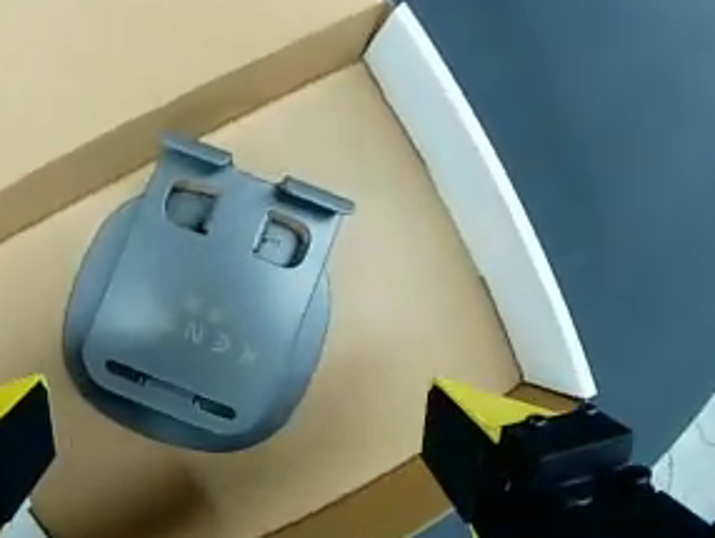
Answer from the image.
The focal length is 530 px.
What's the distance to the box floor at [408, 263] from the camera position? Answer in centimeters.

18.0

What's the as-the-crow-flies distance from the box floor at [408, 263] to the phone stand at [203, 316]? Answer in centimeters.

7.3

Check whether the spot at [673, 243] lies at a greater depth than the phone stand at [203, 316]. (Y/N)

Y.

